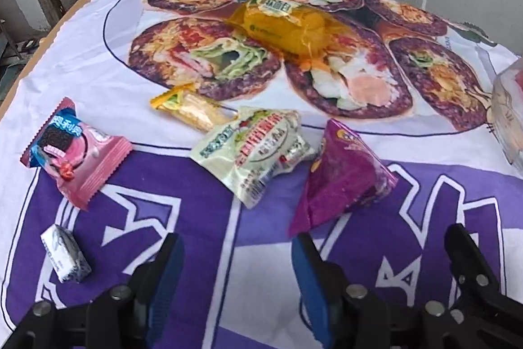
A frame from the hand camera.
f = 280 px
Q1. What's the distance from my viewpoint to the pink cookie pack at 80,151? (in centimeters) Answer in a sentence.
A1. The pink cookie pack at 80,151 has a depth from the camera of 16.6 centimeters.

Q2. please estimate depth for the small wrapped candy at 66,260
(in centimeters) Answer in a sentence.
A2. Looking through the camera, the small wrapped candy at 66,260 is about 13.6 centimeters away.

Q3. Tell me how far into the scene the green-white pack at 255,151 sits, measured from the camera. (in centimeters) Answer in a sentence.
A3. The green-white pack at 255,151 sits 15.4 centimeters from the camera.

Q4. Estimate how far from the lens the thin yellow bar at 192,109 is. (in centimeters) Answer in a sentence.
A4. From the lens, the thin yellow bar at 192,109 is about 18.4 centimeters away.

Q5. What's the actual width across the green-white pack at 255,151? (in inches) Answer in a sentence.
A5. From the image, the width of the green-white pack at 255,151 is estimated at 1.7 inches.

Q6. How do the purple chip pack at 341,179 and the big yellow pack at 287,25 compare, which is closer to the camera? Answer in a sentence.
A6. Comparing the purple chip pack at 341,179 with the big yellow pack at 287,25, the nearer to the camera is the purple chip pack.

